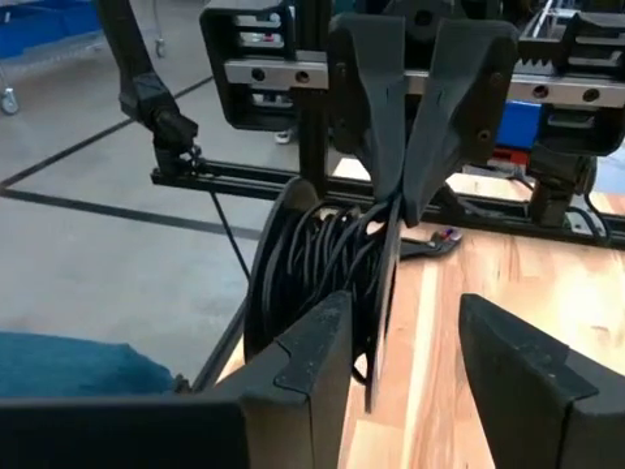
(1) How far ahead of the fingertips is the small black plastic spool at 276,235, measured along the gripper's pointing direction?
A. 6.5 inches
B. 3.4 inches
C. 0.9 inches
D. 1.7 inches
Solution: C.
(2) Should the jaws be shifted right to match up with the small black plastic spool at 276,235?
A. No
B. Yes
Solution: A.
